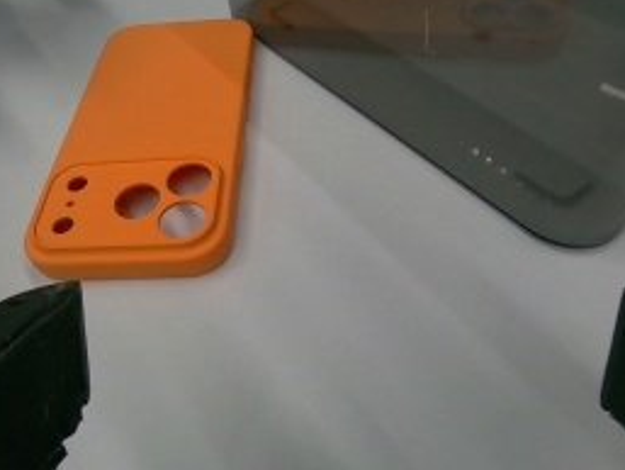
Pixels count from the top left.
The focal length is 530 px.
(1) Tell me the depth offset from the spot at [614, 468] to the spot at [414, 273]. Use a full sentence.
Solution: The range offset of the spot at [414, 273] beyond the spot at [614, 468] is 1.6 inches.
(2) Tell me the depth offset from the spot at [507, 424] to the box located at [528, 86]. Use a full sentence.
Solution: The range offset of the box located at [528, 86] beyond the spot at [507, 424] is 3.5 inches.
(3) Tell me the depth offset from the spot at [558, 439] to the phone case located at [147, 149]. Use a full sentence.
Solution: The range offset of the phone case located at [147, 149] beyond the spot at [558, 439] is 2.6 inches.
(4) Tell me the depth offset from the spot at [511, 191] to the spot at [383, 84]. Use a full sentence.
Solution: The range offset of the spot at [383, 84] beyond the spot at [511, 191] is 1.8 inches.
(5) The phone case located at [147, 149] from the spot at [414, 273], distance? Use a full sentence.
Solution: The phone case located at [147, 149] and the spot at [414, 273] are 4.5 inches apart.
